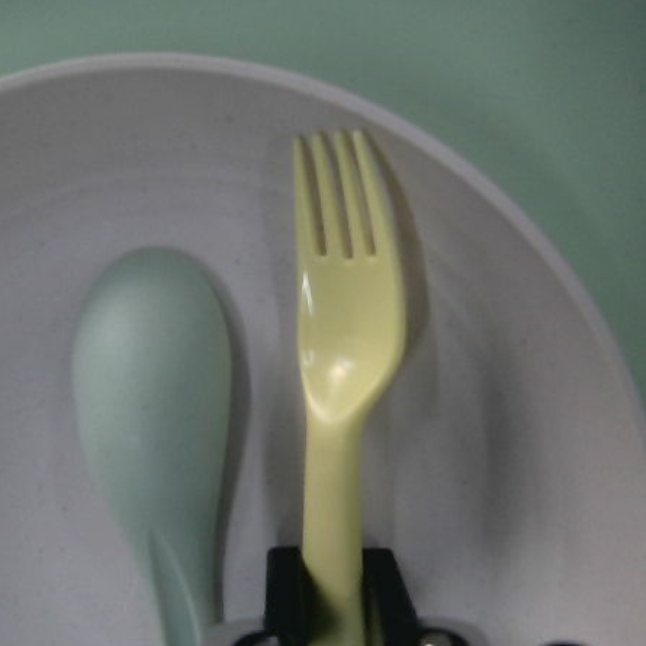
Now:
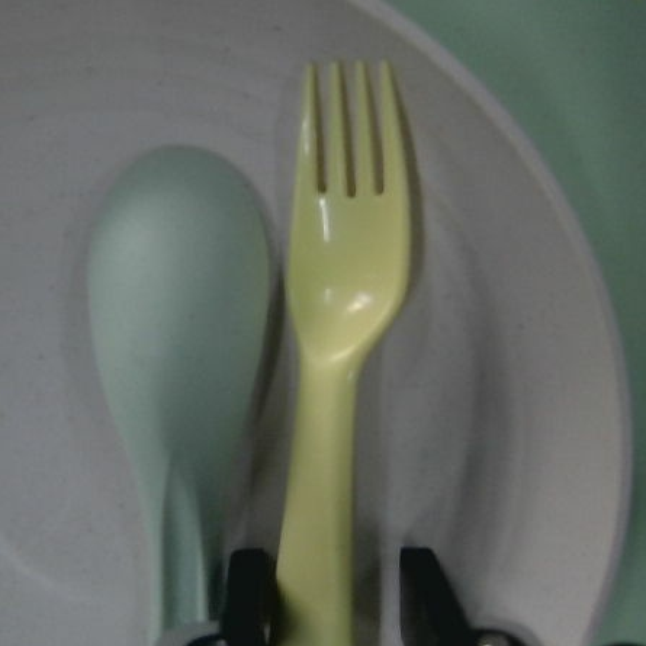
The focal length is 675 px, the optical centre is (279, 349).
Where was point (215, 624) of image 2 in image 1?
on the gripper
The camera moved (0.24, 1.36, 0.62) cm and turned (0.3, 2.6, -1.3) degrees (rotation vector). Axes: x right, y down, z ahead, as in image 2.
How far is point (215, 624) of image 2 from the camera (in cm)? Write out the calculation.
In image 1: it moves with the camera, so can't triangulate
Depth by eye ≈ 12.7 cm
